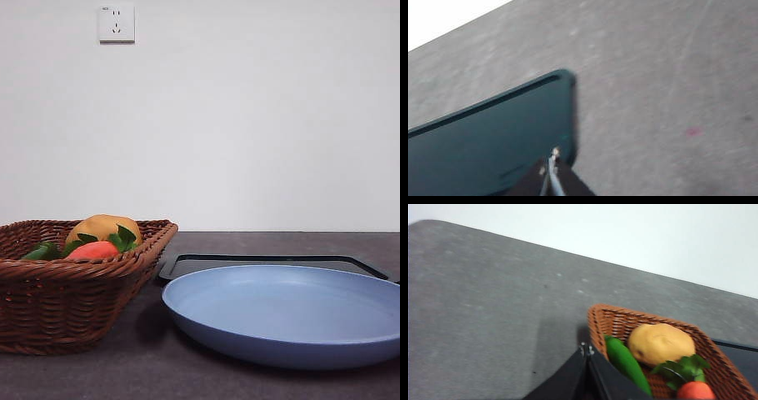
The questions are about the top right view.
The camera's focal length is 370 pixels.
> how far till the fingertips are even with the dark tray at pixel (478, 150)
22.6 cm.
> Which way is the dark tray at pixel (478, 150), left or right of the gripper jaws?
Left.
